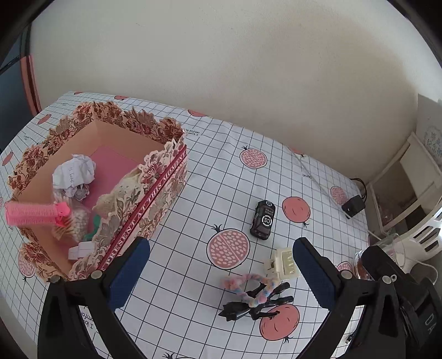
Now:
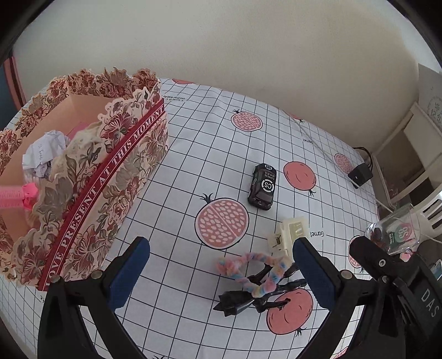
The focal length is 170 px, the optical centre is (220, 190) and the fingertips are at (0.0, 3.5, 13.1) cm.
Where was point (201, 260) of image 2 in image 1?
[210, 277]
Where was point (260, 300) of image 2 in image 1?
[255, 309]
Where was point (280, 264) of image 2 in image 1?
[271, 283]
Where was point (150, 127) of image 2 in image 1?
[175, 170]
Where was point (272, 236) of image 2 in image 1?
[267, 261]
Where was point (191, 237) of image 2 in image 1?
[203, 259]
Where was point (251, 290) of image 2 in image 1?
[248, 301]
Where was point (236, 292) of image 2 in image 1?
[236, 303]
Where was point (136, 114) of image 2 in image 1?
[166, 162]
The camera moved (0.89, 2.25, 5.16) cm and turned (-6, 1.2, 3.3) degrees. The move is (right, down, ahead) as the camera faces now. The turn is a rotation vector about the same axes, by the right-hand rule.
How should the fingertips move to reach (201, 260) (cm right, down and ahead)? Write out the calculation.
Match in image 1: (210, 277)
Lens distortion: too large to triangulate
Depth: about 17.9 cm
Right of the camera: about -2.2 cm
Down from the camera: about 7.9 cm
From the fingertips = (right, down, depth) - fingertips = (-2.2, 7.9, 17.9) - (0.0, 3.5, 13.1) = (-2.2, 4.4, 4.8) cm
Between the fingers? no
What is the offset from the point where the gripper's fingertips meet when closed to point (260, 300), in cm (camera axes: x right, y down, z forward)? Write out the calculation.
Match in image 1: (255, 309)
Lens distortion: too large to triangulate
Depth: about 14.3 cm
Right of the camera: about 4.1 cm
Down from the camera: about 11.2 cm
From the fingertips = (right, down, depth) - fingertips = (4.1, 11.2, 14.3) - (0.0, 3.5, 13.1) = (4.1, 7.7, 1.2) cm
Between the fingers? no
